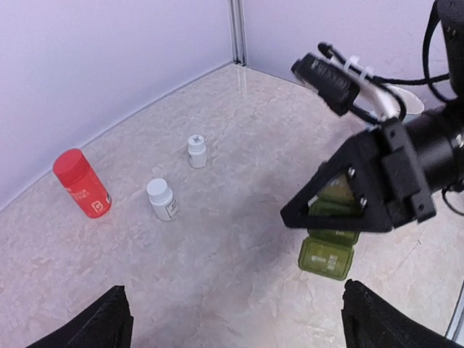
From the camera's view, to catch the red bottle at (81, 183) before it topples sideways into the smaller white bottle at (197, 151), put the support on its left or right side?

right

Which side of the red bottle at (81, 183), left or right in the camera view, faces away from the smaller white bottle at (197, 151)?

left

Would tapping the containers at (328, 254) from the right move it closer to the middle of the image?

yes

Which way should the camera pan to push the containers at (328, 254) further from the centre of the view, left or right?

left

